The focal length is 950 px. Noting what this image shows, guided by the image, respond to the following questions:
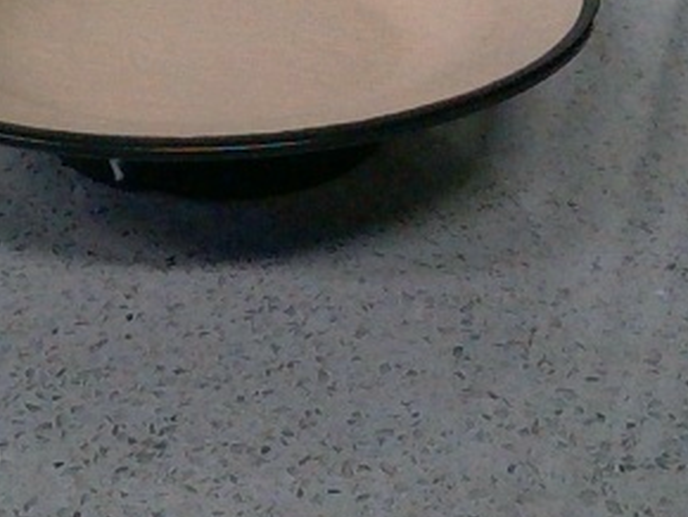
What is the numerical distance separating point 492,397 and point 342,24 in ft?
0.531

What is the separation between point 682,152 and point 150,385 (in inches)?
7.22

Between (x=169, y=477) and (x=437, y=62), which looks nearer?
(x=169, y=477)

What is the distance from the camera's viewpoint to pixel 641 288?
236mm

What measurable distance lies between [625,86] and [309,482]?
21.2 centimetres

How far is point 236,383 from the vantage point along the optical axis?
0.201 metres

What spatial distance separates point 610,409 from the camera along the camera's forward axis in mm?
200

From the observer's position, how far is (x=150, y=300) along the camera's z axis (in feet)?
0.729

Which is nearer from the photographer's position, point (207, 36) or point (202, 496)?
point (202, 496)

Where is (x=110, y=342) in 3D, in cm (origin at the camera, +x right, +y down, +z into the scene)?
(-5.2, 1.9, 20.9)

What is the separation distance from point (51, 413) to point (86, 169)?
0.096 metres

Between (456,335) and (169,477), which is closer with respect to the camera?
(169,477)

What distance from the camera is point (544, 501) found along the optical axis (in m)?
0.179

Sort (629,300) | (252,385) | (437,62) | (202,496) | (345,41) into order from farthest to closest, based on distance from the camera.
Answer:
1. (345,41)
2. (437,62)
3. (629,300)
4. (252,385)
5. (202,496)

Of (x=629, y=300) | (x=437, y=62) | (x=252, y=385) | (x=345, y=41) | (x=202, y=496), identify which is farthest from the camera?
(x=345, y=41)

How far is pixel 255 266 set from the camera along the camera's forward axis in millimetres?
236

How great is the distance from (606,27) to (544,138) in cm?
10.7

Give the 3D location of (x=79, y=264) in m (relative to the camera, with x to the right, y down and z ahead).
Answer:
(-0.066, 0.001, 0.232)

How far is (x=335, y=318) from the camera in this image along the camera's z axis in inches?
8.65

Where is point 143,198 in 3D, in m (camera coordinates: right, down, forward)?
(-0.056, -0.017, 0.260)

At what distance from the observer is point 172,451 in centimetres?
18.4

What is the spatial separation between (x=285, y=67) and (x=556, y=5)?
0.276 feet

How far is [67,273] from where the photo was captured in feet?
0.752
